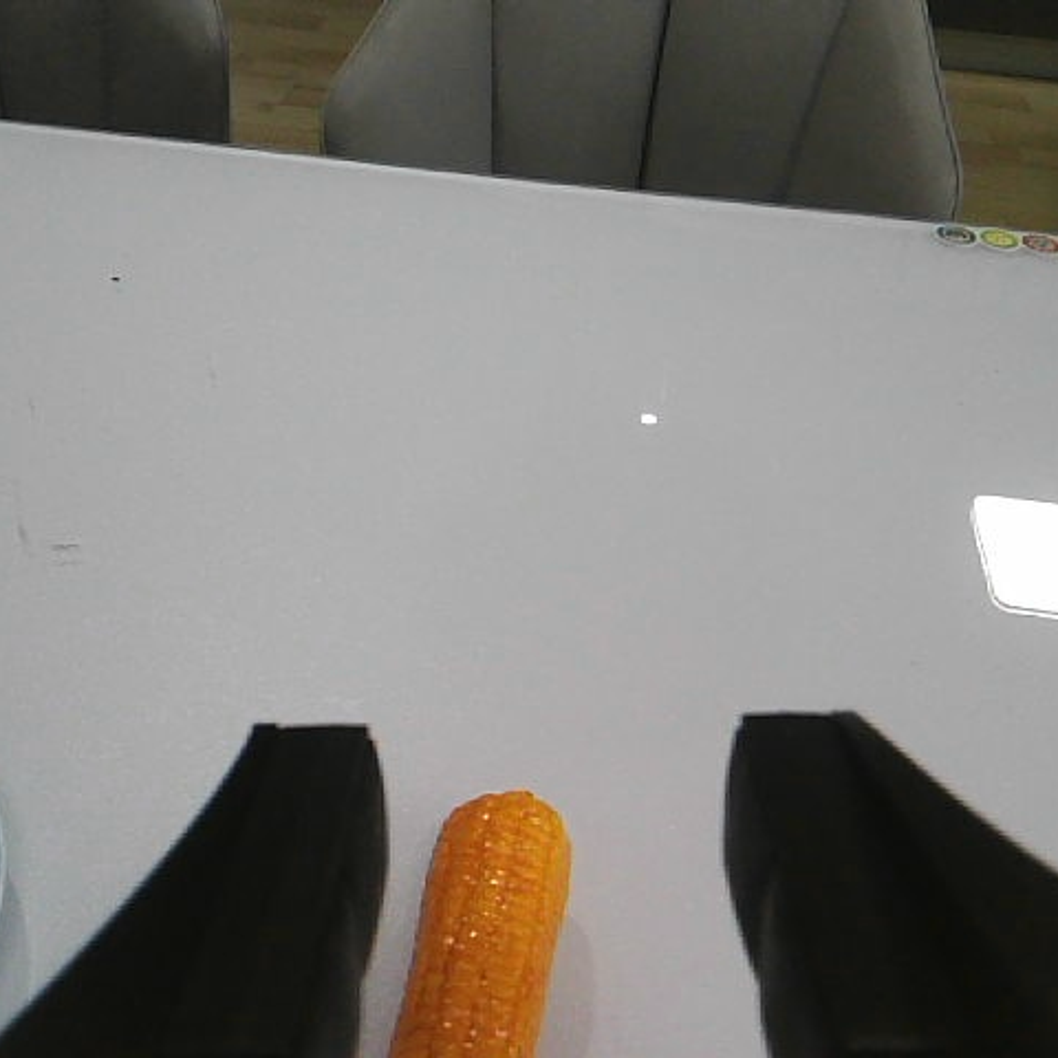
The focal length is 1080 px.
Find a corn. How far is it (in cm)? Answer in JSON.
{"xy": [479, 929], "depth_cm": 31.1}
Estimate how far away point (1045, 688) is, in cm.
44.7
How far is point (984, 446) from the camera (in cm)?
56.6
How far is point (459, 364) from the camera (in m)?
0.592
